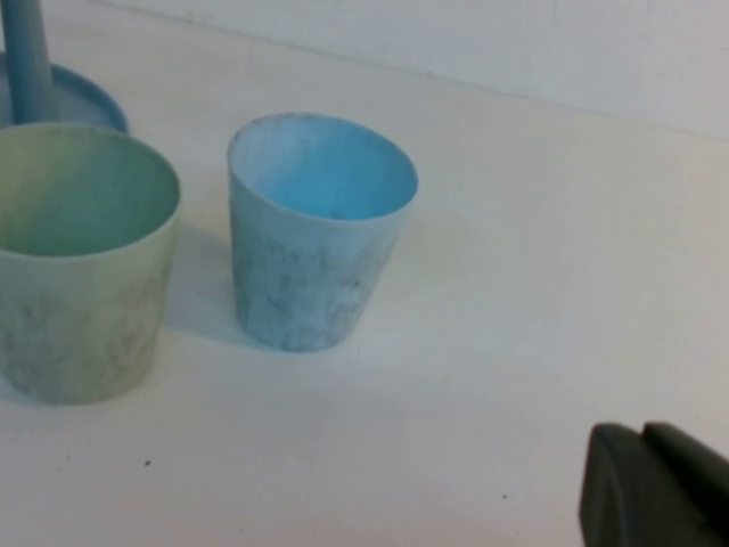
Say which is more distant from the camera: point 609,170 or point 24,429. point 609,170
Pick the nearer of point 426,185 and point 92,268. point 92,268
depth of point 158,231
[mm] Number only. 232
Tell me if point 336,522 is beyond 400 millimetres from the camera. nope
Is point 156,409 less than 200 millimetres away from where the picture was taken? nope
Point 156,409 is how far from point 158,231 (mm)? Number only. 88
